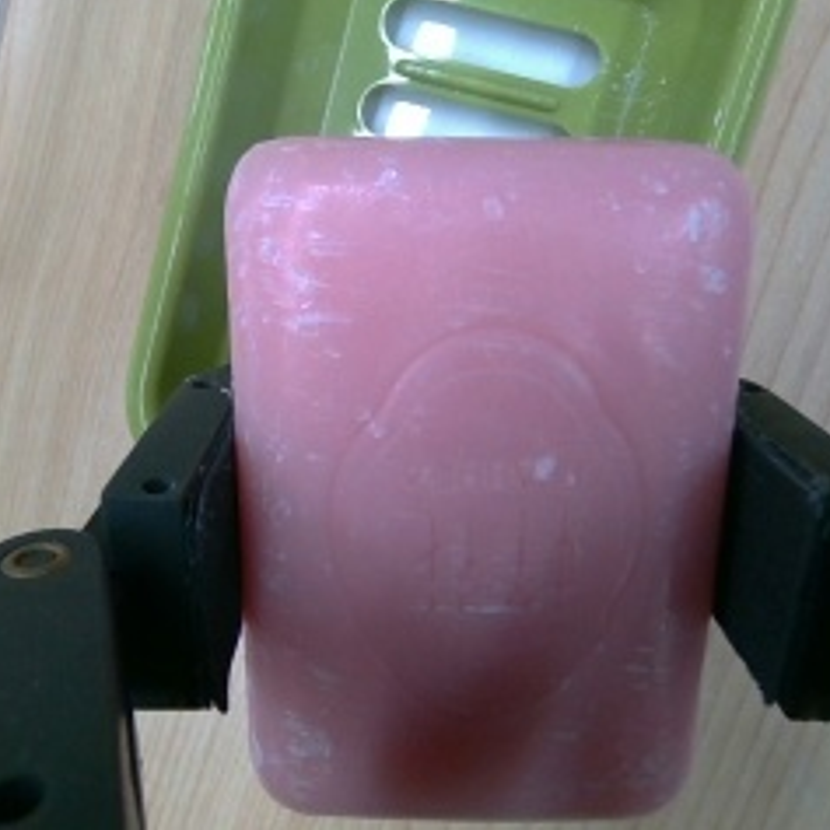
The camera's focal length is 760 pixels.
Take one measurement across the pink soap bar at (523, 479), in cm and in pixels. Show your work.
Real span: about 5.4 cm
Opposite edges: (239, 479), (723, 479)
Span in pixels = 723 - 239 = 484 px
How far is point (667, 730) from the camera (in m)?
0.09
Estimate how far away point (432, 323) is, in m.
0.08
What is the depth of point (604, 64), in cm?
14.2
